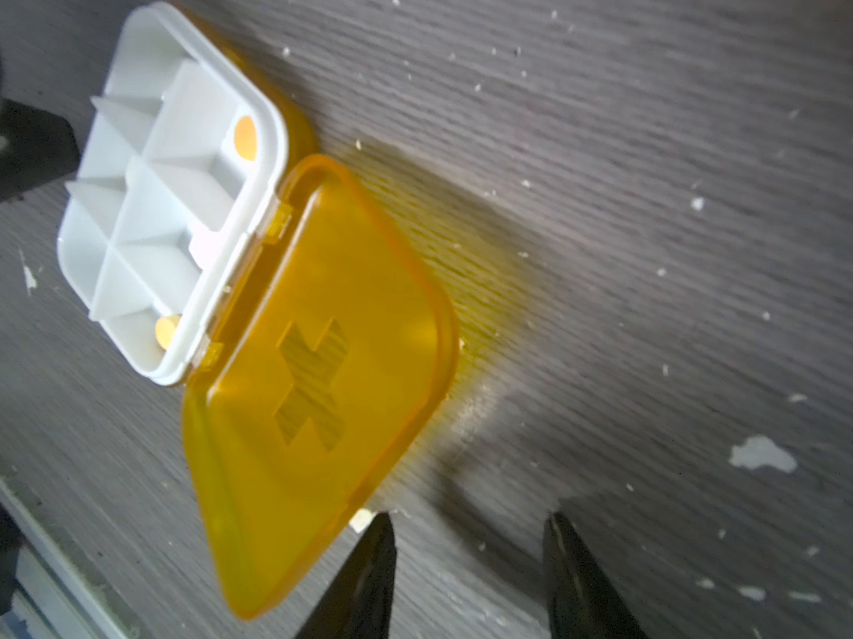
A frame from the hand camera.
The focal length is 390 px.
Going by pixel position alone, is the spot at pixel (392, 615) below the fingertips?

Yes

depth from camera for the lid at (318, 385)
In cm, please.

10.3

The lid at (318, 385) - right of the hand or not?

No

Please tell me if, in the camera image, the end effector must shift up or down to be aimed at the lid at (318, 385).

up

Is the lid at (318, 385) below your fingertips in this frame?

No

